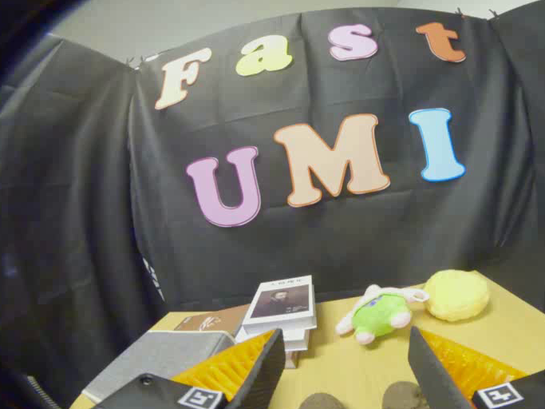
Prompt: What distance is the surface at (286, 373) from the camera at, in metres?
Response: I'd estimate 0.452 metres.

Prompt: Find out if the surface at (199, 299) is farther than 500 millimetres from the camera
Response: yep

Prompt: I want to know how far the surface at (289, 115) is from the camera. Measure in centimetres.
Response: I'd say 94.9 centimetres.

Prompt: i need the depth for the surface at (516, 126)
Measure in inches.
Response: Approximately 25.2 inches.

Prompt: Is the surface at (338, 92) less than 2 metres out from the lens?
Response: yep

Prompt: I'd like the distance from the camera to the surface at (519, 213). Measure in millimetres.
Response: 670 millimetres or so.

